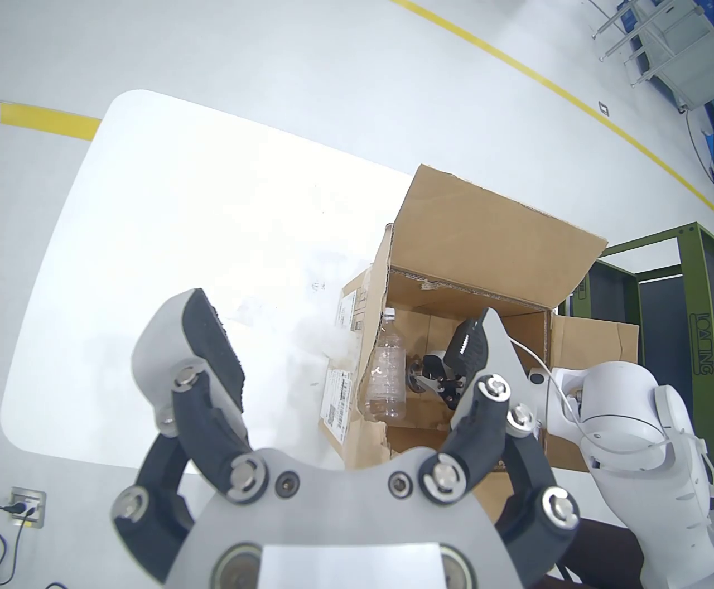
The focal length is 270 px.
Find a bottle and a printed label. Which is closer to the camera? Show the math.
Bottle: pixel (385, 401), depth ~ 42.0 cm
Printed label: pixel (338, 383), depth ~ 37.1 cm
Compare the depths: 37.1 < 42.0
Closer: printed label
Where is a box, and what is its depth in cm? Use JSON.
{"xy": [459, 250], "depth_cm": 33.1}
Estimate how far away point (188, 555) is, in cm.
4.9
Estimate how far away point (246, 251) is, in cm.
44.5
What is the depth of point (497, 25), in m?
1.751
